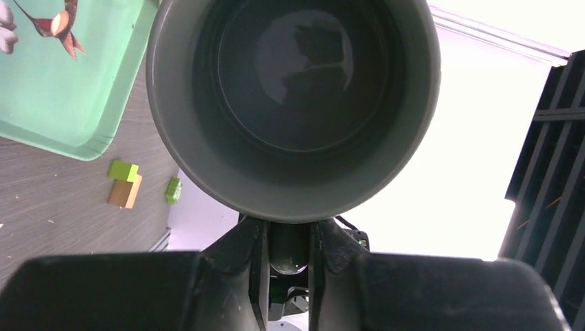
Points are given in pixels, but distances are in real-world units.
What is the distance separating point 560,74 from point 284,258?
2648 mm

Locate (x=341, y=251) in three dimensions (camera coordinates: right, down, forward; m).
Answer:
(0.013, 0.022, 0.080)

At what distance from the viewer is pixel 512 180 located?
7.069 ft

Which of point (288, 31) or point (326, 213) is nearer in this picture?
point (326, 213)

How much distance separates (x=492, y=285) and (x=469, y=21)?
0.938m

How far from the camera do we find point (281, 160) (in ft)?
0.457

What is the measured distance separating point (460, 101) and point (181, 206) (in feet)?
2.650

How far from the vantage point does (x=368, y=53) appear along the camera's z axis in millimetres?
128

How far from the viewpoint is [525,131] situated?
0.838 meters

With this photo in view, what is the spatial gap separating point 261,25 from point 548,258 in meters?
2.344

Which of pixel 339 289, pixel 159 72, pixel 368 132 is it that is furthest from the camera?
pixel 368 132

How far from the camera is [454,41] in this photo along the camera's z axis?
782 mm

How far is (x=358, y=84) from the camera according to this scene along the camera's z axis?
0.134 m

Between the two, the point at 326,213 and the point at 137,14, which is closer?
the point at 326,213

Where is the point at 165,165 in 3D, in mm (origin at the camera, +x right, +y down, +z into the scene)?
(-268, -3, 631)

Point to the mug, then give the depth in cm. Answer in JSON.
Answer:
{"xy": [296, 104], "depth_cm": 14.1}

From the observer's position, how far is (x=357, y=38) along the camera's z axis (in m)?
0.128

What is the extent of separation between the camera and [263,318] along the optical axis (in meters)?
0.084
